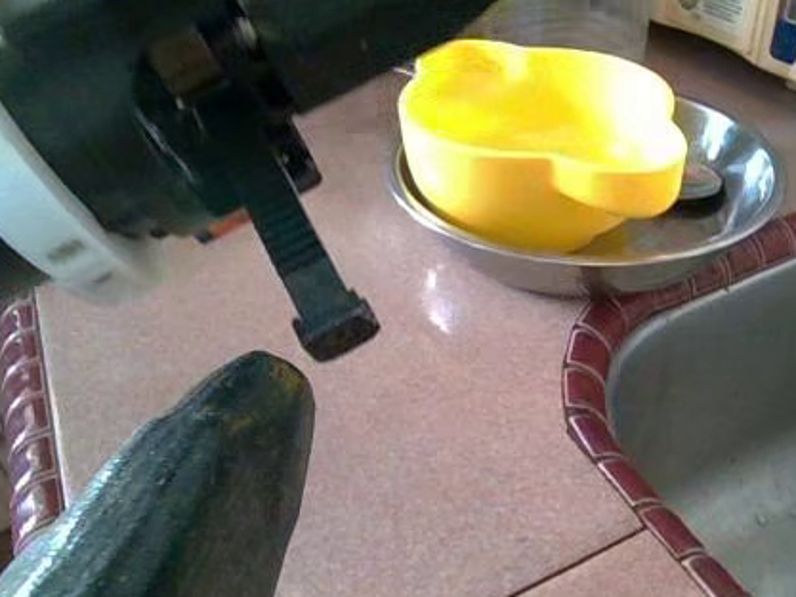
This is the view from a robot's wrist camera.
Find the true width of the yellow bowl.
104 millimetres.
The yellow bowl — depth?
273 millimetres.
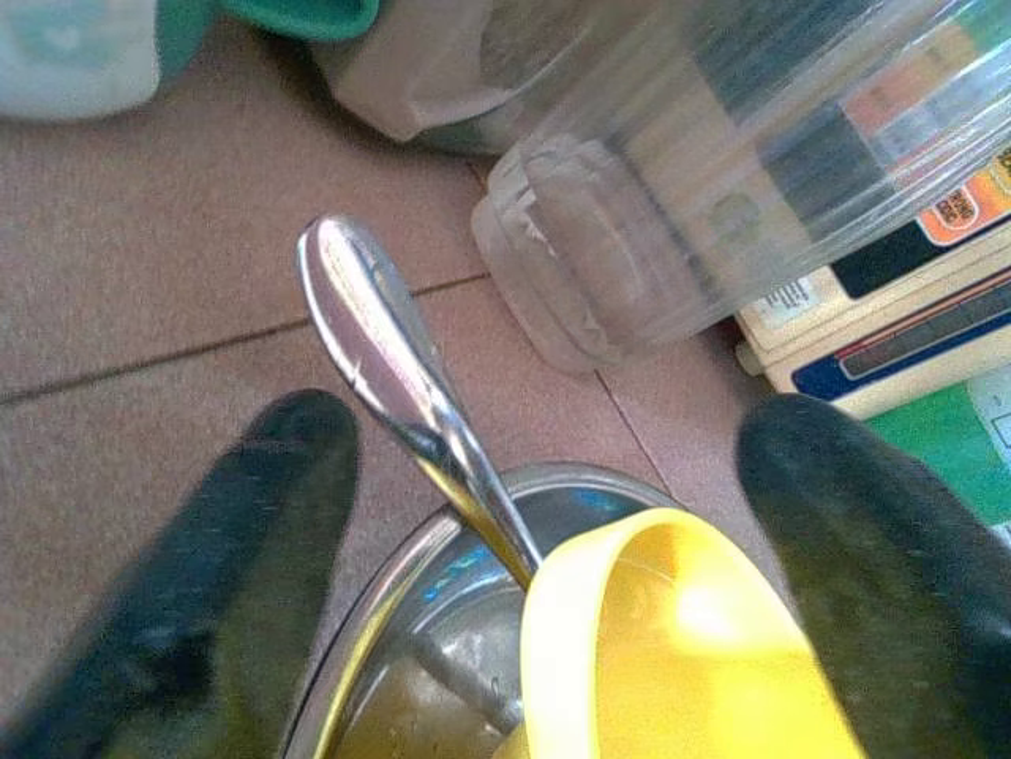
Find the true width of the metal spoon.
13 millimetres.
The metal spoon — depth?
101 millimetres.
